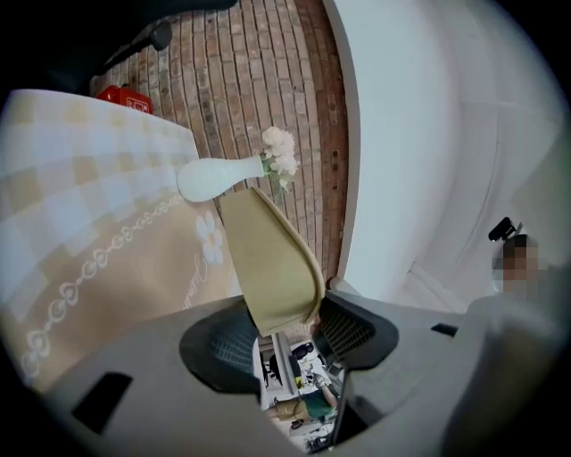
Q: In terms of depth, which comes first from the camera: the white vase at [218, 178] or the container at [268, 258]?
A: container
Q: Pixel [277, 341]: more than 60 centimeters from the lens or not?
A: Yes
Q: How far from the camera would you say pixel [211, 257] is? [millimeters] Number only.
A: 368
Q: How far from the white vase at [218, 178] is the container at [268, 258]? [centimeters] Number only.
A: 27.8
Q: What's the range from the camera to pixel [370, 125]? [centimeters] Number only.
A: 48.9
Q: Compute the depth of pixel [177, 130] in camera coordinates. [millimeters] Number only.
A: 266
